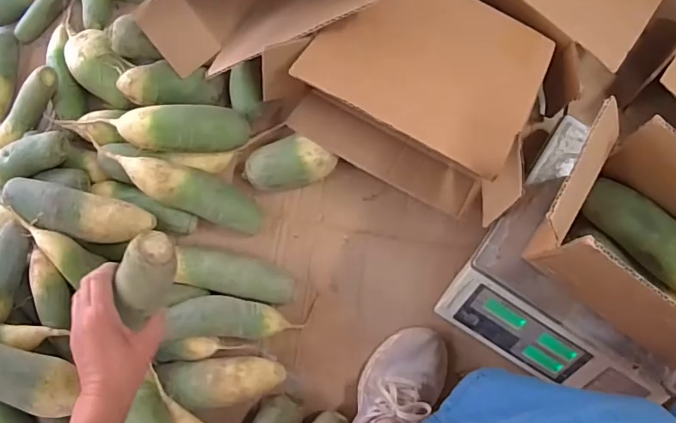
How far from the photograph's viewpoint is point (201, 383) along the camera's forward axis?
2.070 feet

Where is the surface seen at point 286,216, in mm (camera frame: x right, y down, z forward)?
(-71, 7, 733)

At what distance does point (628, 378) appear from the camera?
590 mm

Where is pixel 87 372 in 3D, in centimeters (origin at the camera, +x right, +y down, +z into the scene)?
(-22.7, 14.6, 42.4)

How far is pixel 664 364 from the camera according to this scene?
558mm

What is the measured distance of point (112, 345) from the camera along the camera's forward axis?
16.78 inches

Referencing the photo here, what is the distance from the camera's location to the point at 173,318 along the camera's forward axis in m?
0.64

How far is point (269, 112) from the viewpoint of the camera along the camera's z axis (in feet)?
2.41

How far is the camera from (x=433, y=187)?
67.1 cm

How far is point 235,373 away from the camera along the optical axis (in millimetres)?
626

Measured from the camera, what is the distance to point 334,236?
0.72 m

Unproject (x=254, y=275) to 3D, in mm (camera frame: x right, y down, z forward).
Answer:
(-107, 82, 670)
